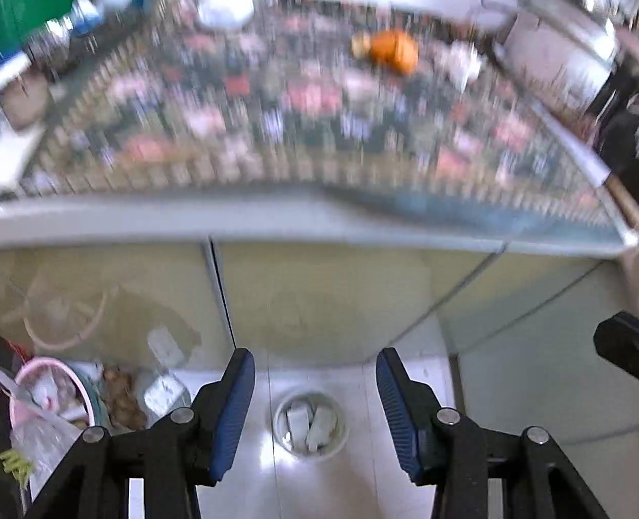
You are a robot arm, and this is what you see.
Determine whether point (128,349) is positioned at a distance of less than 0.25 metres from the camera.
a) Yes b) No
-> b
Quick one: point (333,307) or point (177,193), which is farther out from the camera?
a) point (333,307) b) point (177,193)
-> a
How far is point (449,319) away from point (333,307)?
a) 0.172 metres b) 0.415 metres c) 0.111 metres d) 0.267 metres
-> d
please estimate depth for point (217,36)
a) 0.334 metres b) 0.601 metres
-> a
Camera distance of point (293,323)?
a) 0.262 metres b) 0.497 metres
-> b
